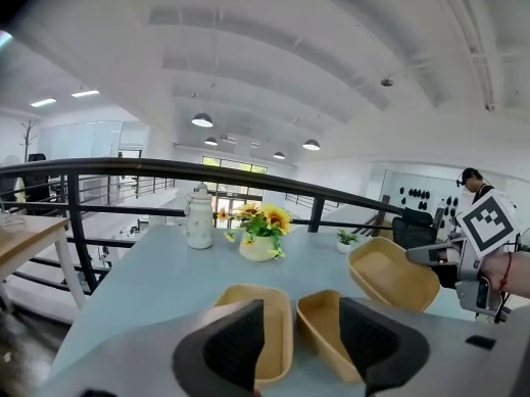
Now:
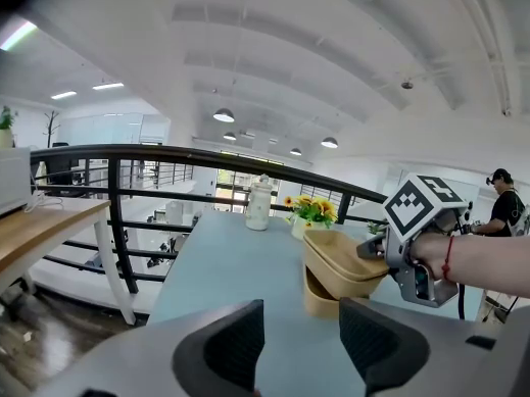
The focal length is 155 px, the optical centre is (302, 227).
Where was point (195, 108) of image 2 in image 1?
[174, 114]
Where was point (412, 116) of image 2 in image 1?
[393, 115]
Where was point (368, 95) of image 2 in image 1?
[348, 95]
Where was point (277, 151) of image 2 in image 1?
[260, 155]
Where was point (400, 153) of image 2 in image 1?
[383, 153]
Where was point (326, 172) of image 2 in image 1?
[307, 177]
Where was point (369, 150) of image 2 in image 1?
[351, 151]
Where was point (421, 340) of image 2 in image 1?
on the gripper
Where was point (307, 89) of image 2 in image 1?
[287, 91]
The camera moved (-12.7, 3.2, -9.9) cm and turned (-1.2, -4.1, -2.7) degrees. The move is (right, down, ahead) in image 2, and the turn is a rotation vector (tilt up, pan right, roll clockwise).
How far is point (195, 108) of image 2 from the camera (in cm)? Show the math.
Match in image 1: (174, 114)
Lens distortion: too large to triangulate
Depth by eye ~ 357.3 cm
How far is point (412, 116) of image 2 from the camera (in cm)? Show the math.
Match in image 1: (393, 115)
Lens distortion: too large to triangulate
Depth by eye ~ 301.2 cm
